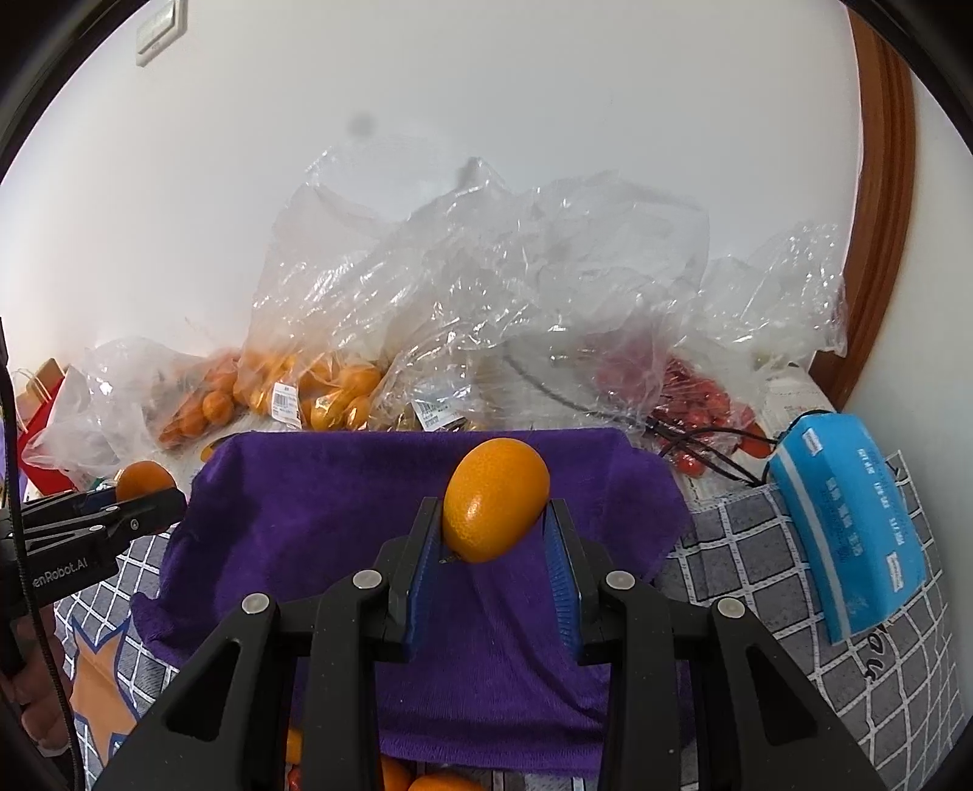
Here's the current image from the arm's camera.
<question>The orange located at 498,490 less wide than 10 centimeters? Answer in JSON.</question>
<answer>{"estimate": true}</answer>
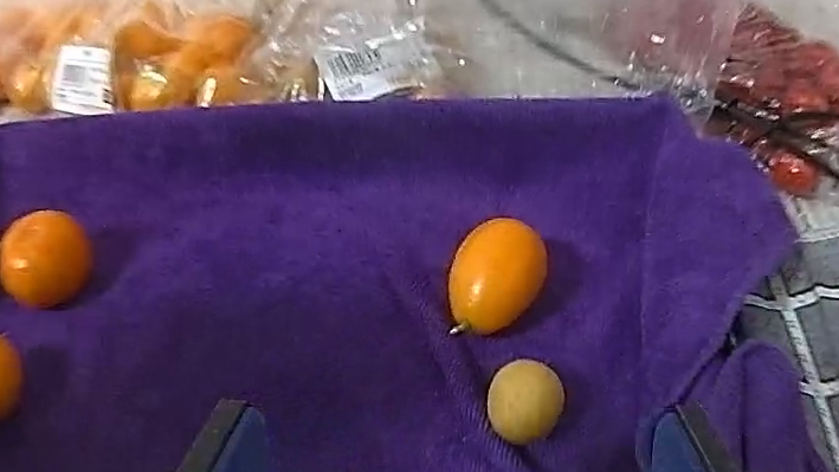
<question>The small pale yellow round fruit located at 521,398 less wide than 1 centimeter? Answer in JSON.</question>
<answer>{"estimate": false}</answer>
